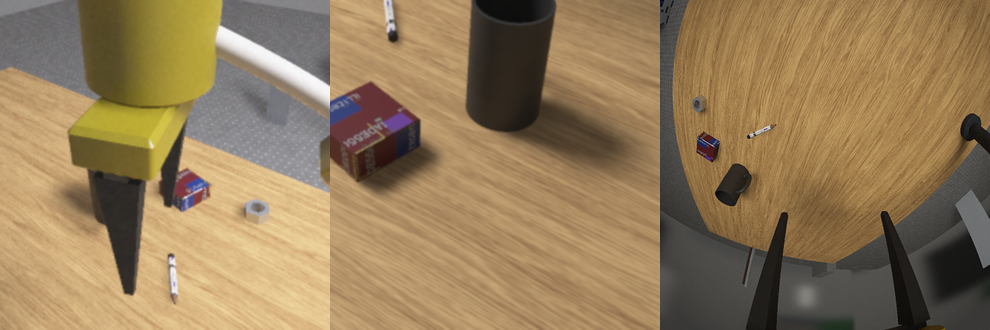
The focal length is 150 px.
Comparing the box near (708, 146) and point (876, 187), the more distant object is point (876, 187).
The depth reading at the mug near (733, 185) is 35.5 centimeters.
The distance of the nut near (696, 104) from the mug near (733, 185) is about 24.4 centimeters.
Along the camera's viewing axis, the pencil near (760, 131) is 33.8 centimeters out.
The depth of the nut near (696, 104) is 27.7 centimeters.
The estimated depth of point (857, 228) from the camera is 64.1 centimeters.
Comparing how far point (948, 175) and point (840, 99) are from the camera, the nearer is point (840, 99).
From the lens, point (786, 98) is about 29.9 centimeters away.
